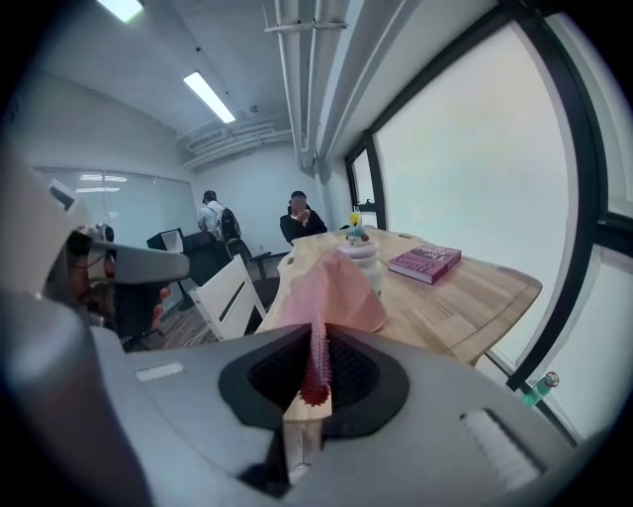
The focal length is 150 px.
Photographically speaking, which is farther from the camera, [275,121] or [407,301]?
[275,121]

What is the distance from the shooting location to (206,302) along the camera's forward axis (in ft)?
1.067

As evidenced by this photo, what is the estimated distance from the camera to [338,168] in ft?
7.538

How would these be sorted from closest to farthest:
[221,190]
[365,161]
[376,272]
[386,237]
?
[376,272] < [386,237] < [365,161] < [221,190]

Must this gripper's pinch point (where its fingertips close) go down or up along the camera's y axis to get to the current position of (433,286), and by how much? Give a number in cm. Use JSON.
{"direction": "down", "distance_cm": 4.3}

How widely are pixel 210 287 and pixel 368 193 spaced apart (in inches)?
82.19

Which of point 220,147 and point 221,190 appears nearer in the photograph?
point 220,147

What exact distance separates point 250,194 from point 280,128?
5.363 feet

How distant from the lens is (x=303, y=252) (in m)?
0.922

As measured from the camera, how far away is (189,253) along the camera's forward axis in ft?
3.451

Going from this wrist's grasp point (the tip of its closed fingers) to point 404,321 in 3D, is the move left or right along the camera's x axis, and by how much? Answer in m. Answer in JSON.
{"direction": "right", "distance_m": 0.177}

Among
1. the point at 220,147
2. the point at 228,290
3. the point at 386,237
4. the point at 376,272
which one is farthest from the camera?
the point at 220,147

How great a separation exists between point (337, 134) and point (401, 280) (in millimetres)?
1958

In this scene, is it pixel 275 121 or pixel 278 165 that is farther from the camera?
pixel 278 165

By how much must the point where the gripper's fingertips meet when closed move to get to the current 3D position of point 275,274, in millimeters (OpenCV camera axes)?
(-775, 392, 2499)

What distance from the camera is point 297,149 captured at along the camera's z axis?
2113 millimetres

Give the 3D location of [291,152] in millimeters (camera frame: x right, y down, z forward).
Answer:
(-647, -2290, 3112)

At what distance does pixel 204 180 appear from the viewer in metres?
2.995

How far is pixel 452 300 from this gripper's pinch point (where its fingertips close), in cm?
35.3

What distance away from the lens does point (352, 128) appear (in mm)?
1284

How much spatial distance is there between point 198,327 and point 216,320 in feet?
4.961

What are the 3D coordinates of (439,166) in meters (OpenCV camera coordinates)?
(0.798, -0.550, 0.744)

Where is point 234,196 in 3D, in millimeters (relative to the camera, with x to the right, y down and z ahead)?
(-2025, -1296, 3202)

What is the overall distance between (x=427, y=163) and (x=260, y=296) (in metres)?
1.550

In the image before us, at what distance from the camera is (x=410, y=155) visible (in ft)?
3.177

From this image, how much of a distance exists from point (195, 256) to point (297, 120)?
1721 mm

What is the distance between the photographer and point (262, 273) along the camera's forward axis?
52.81 inches
